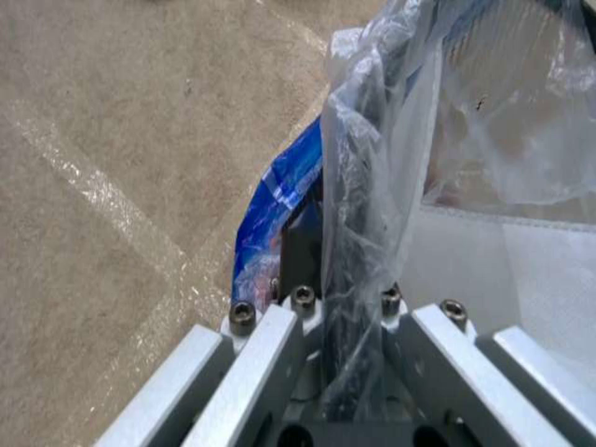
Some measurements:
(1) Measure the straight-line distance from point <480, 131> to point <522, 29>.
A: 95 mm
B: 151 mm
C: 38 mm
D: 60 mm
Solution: C
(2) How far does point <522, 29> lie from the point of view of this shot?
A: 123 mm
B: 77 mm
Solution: A
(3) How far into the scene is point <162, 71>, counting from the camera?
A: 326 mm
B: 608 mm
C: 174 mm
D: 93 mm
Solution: B
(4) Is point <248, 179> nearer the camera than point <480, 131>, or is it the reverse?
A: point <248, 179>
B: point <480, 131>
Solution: B
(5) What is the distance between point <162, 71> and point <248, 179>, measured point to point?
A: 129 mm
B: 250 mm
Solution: B
